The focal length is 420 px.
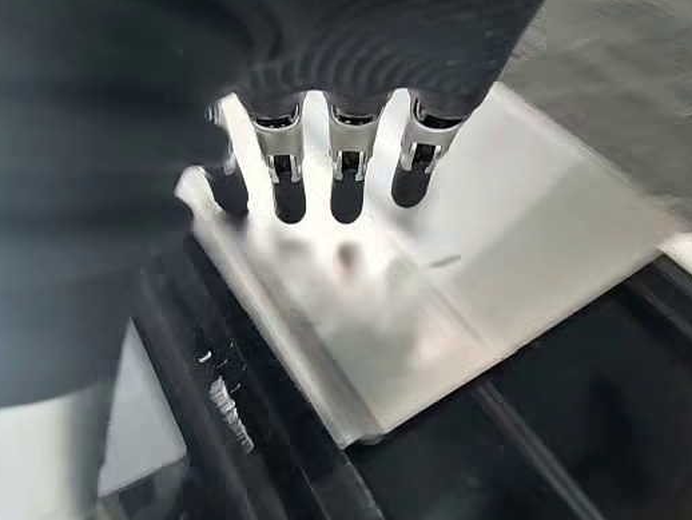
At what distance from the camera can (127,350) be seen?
0.207m

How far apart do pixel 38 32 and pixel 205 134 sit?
0.068 ft

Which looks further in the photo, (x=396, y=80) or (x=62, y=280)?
(x=396, y=80)

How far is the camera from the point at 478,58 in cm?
9.0

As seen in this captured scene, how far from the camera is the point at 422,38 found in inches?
3.12

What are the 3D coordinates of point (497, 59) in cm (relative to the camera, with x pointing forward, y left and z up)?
(9.4, -3.2, 4.3)

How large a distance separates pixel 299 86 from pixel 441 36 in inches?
1.08

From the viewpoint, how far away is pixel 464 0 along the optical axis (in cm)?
7.4

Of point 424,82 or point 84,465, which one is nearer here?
point 84,465

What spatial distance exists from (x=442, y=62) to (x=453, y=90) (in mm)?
12

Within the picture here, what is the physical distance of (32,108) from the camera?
4.3 centimetres

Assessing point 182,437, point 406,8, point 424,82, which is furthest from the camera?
point 182,437

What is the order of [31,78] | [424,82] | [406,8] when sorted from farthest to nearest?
1. [424,82]
2. [406,8]
3. [31,78]

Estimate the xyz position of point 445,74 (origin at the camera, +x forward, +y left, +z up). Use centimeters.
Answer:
(9.1, -2.0, 3.9)

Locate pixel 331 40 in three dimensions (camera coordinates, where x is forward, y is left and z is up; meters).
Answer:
(0.071, 0.002, 0.036)

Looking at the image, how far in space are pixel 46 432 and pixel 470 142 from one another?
235 millimetres

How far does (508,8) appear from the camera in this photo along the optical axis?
0.080 meters

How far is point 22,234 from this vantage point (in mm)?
42

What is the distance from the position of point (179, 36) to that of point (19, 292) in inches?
1.37

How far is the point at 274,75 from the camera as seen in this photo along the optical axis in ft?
0.245

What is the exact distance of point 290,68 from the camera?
0.075 m
